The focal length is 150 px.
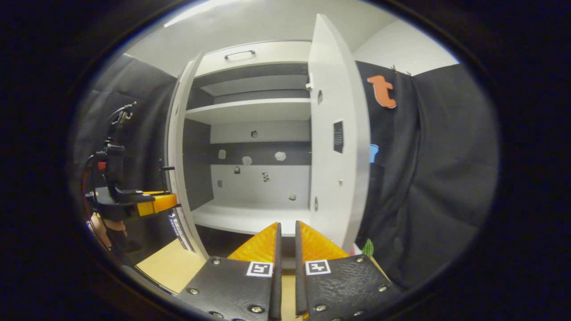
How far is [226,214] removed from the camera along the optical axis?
0.53 meters

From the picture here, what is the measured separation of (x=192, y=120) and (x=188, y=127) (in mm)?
46

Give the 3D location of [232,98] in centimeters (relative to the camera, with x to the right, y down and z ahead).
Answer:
(-29.2, -39.9, 65.1)

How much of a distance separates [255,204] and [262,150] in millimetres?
299

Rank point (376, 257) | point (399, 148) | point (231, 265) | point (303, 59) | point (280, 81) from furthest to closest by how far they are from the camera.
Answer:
point (376, 257) → point (399, 148) → point (280, 81) → point (303, 59) → point (231, 265)

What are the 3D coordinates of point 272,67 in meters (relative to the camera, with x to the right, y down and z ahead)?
(-0.050, -0.395, 0.401)

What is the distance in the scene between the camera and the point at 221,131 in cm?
66.5

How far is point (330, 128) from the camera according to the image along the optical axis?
186 millimetres

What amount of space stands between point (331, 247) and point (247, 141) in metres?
0.64

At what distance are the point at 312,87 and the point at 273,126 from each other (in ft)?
1.19

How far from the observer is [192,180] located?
535 mm

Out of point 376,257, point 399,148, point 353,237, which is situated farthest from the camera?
point 376,257

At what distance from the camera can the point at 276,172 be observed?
2.182 feet

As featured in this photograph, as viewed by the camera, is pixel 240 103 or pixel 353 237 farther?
pixel 240 103

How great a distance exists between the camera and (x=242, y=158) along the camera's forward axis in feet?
2.21

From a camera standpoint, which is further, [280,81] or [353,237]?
[280,81]

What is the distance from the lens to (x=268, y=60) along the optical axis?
14.48 inches

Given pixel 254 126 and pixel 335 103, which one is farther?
pixel 254 126

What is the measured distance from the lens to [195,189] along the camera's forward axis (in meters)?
0.55

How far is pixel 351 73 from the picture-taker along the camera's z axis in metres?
0.10

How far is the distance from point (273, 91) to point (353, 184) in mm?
687

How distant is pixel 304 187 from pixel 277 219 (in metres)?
0.22

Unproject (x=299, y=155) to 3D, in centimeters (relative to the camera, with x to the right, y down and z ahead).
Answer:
(6.0, -4.2, 64.4)
